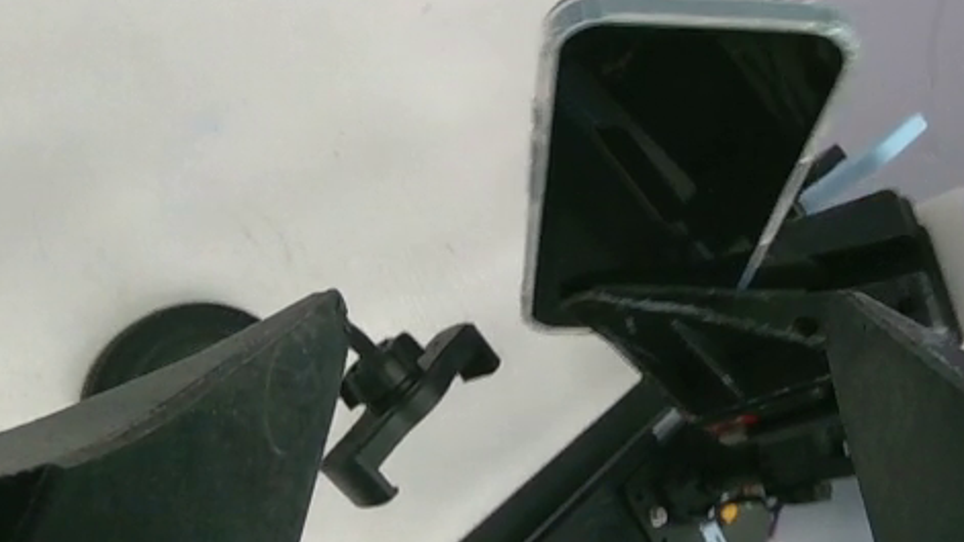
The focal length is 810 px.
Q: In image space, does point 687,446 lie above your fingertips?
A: No.
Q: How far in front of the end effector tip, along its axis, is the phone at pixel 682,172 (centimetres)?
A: 6.9 centimetres in the pointing direction.
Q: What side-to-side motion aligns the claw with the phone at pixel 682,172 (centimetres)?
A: Estimate: 2.6 centimetres to the right.
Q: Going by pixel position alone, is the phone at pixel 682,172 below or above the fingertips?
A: The phone at pixel 682,172 appears above the fingertips in the picture.
